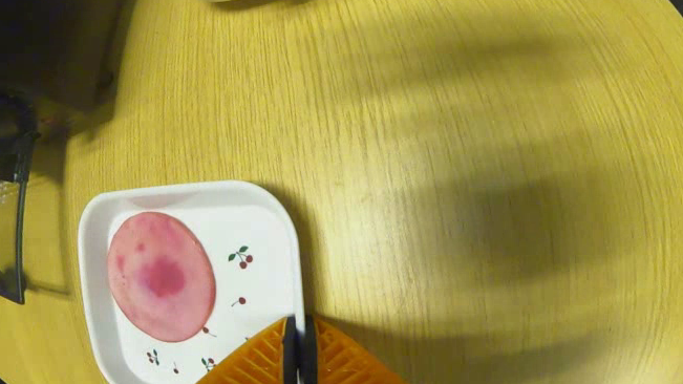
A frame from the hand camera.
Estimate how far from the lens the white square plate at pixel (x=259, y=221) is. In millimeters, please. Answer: 149 mm
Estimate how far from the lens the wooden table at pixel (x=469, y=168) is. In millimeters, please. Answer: 132 mm
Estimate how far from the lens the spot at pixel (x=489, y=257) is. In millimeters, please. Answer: 126 mm
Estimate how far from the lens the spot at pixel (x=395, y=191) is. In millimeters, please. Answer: 138 mm
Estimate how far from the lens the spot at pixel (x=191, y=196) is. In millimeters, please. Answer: 147 mm
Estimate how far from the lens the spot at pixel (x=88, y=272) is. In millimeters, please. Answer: 152 mm
